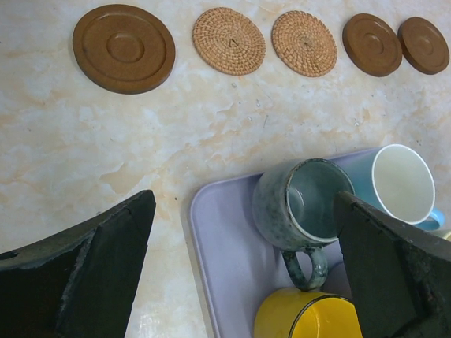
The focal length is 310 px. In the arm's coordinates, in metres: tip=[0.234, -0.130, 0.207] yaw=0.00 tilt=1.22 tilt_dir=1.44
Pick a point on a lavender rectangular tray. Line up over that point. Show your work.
Lavender rectangular tray: pixel (244, 269)
Where the gripper would land: (184, 234)
Gap right in the image ≈ 0.066 m
Gap up in the image ≈ -0.035 m
Image right, in the arm's axes = (cos(yaw), sin(yaw)) = (cos(0.00), sin(0.00)) = (1.000, 0.000)
Image up, in the arm's axes = (-sin(yaw), cos(yaw)) = (0.000, 1.000)
Move = gap right × image right + gap up × image up = 0.066 × (1.000, 0.000) + (-0.035) × (0.000, 1.000) = (0.066, -0.035) m
Goal = tip + move = (0.234, -0.130) + (0.066, -0.035) = (0.300, -0.165) m
Length of the move = √(0.066² + (-0.035)²) = 0.075 m
Lined up to begin with (within 0.02 m)? 0.075 ≥ 0.02, so no
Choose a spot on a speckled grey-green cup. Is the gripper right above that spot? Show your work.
Speckled grey-green cup: pixel (295, 192)
Where the gripper would land: (184, 234)
Gap right in the image ≈ 0.124 m
Gap up in the image ≈ 0.051 m
Image right, in the arm's axes = (cos(yaw), sin(yaw)) = (cos(0.00), sin(0.00)) = (1.000, 0.000)
Image up, in the arm's axes = (-sin(yaw), cos(yaw)) = (0.000, 1.000)
Move = gap right × image right + gap up × image up = 0.124 × (1.000, 0.000) + 0.051 × (0.000, 1.000) = (0.124, 0.051) m
Goal = tip + move = (0.234, -0.130) + (0.124, 0.051) = (0.358, -0.079) m
Length of the move = √(0.124² + 0.051²) = 0.134 m
Lined up (within 0.02 m)? 0.134 ≥ 0.02, so no
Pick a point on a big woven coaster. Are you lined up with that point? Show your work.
Big woven coaster: pixel (228, 41)
Where the gripper would land: (184, 234)
Gap right in the image ≈ 0.038 m
Gap up in the image ≈ 0.244 m
Image right, in the arm's axes = (cos(yaw), sin(yaw)) = (cos(0.00), sin(0.00)) = (1.000, 0.000)
Image up, in the arm's axes = (-sin(yaw), cos(yaw)) = (0.000, 1.000)
Move = gap right × image right + gap up × image up = 0.038 × (1.000, 0.000) + 0.244 × (0.000, 1.000) = (0.038, 0.244) m
Goal = tip + move = (0.234, -0.130) + (0.038, 0.244) = (0.272, 0.114) m
Length of the move = √(0.038² + 0.244²) = 0.247 m
Lined up (within 0.02 m)? 0.247 ≥ 0.02, so no
